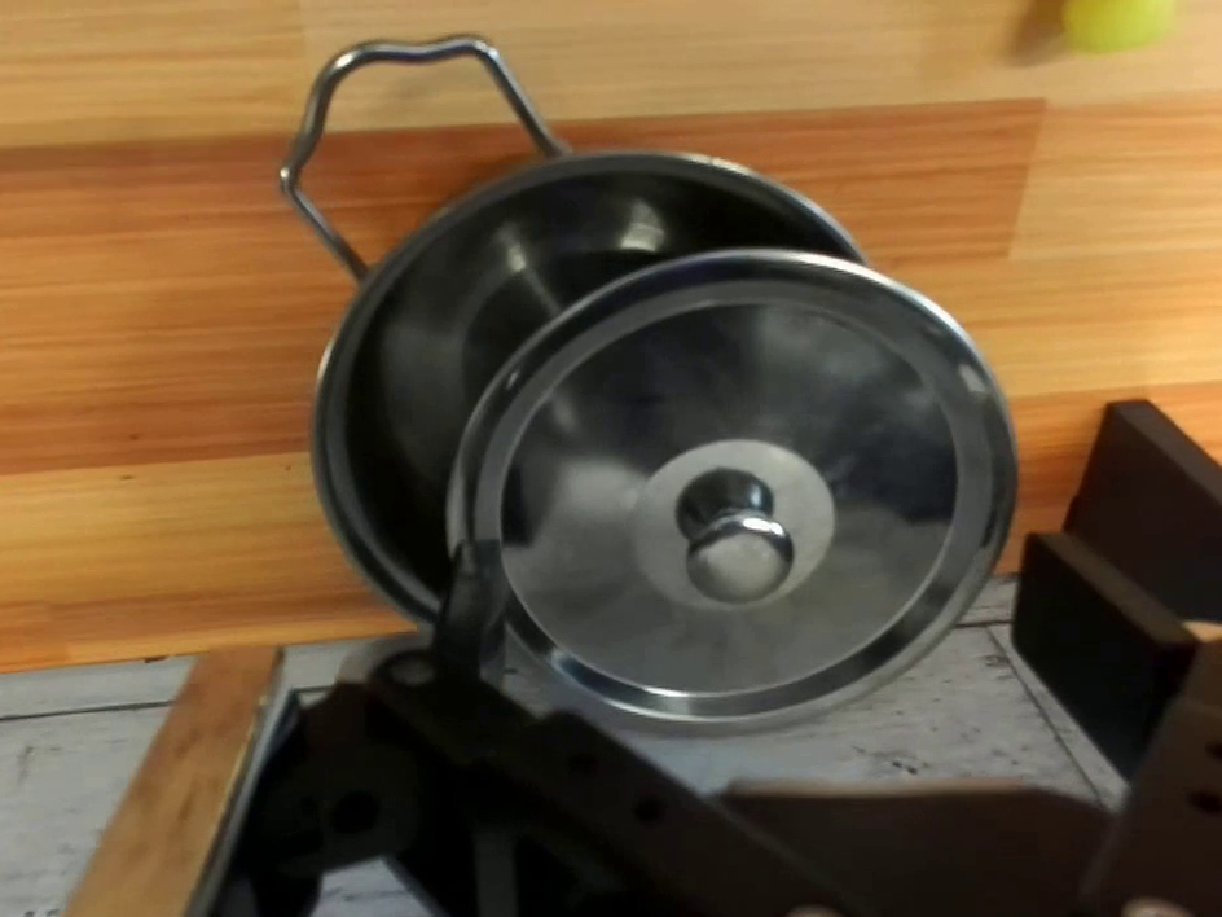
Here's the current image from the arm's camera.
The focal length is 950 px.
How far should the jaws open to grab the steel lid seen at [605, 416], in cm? 9.2 cm or so.
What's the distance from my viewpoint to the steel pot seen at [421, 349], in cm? The steel pot seen at [421, 349] sits about 16.1 cm away.
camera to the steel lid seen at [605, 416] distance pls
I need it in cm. Estimated at 14.9 cm.
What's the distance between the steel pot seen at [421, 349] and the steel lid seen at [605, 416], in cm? About 3.5 cm, straight-line.
